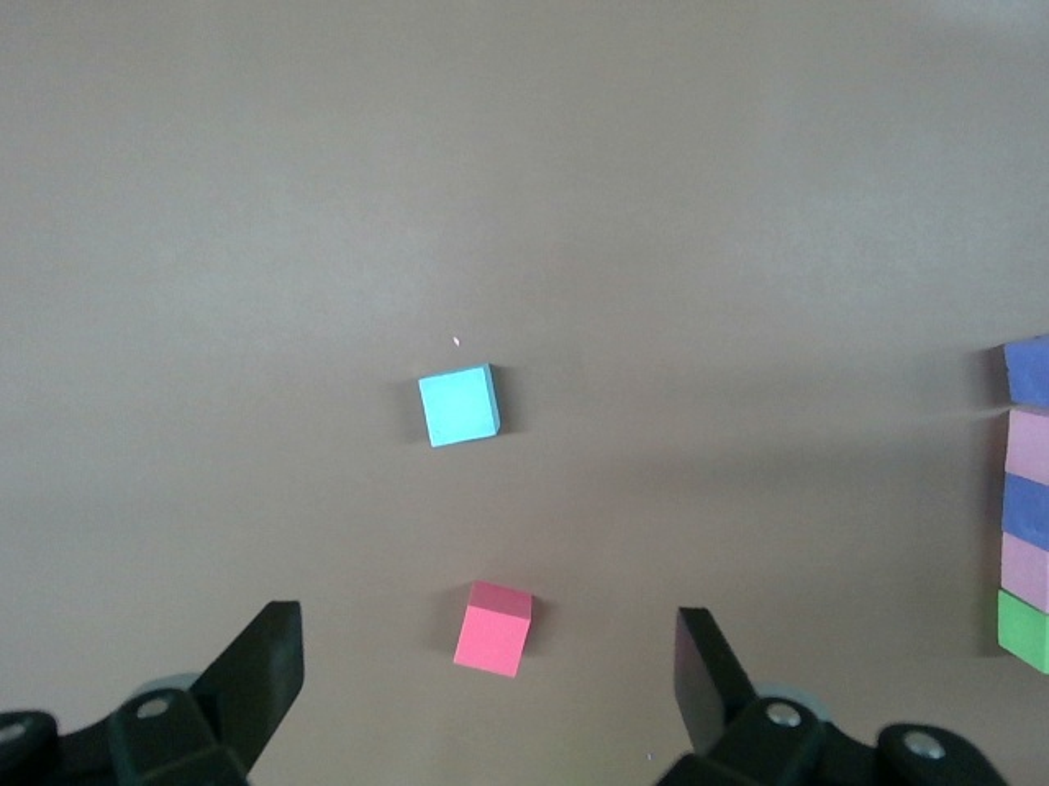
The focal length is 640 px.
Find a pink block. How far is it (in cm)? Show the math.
Position in the image: (497, 621)
Endpoints: (484, 670), (505, 588)
Size in the image = √((505 - 484)² + (670 - 588)²) = 85 px
Real size ≈ 7.8 cm
Depth = focal length · real size / size in the image = 640 · 7.8 / 85 = 58.7 cm
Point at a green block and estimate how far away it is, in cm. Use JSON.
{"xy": [1021, 623], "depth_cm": 61.5}
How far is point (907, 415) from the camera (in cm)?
62.0
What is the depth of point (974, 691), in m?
0.66
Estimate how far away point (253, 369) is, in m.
0.62
